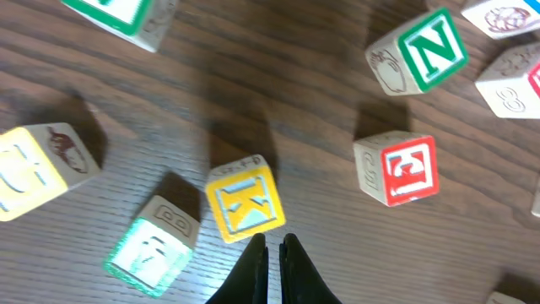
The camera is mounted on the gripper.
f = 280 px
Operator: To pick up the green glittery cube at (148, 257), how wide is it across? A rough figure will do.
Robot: It's about 3 cm across.
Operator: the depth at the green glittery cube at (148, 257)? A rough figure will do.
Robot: 12 cm from the camera.
